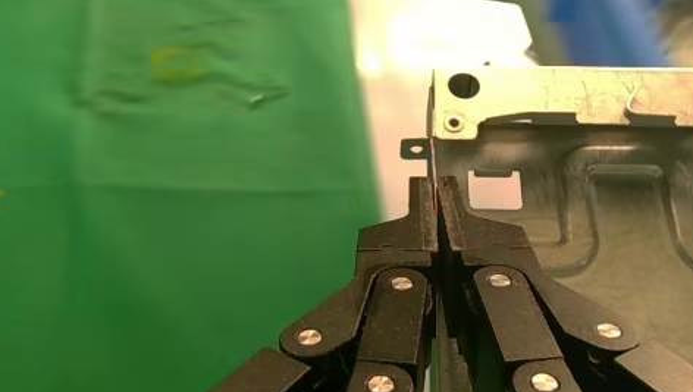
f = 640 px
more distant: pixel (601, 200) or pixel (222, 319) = pixel (222, 319)
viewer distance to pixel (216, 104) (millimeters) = 586
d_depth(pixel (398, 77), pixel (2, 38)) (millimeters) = 195
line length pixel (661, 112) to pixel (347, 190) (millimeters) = 408
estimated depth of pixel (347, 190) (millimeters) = 570
